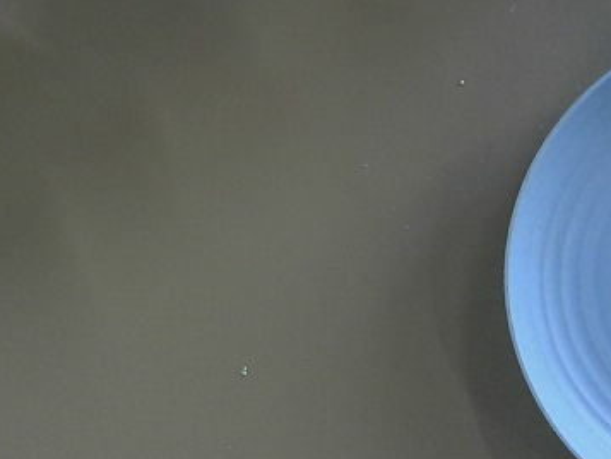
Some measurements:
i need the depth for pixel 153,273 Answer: Its depth is about 38.7 cm.
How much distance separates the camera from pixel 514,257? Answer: 35.6 cm.
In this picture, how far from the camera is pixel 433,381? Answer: It's about 37.5 cm away.
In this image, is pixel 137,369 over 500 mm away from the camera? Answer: No
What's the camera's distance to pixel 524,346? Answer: Looks like 35.3 cm.
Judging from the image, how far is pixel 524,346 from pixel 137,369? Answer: Estimated: 18.2 cm.
